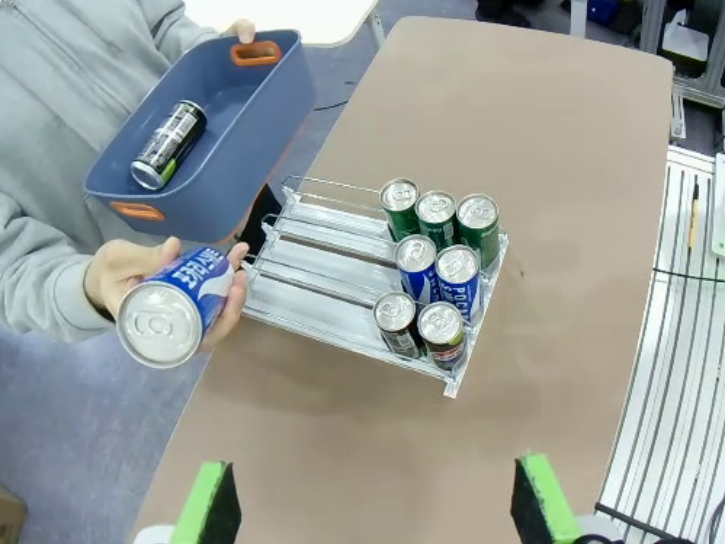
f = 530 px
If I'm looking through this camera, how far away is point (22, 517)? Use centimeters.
165.1 cm.
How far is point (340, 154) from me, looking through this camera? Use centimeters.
91.8 cm.
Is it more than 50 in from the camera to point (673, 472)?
No.
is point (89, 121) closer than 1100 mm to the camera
Yes.
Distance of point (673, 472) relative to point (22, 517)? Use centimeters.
222.8 cm.
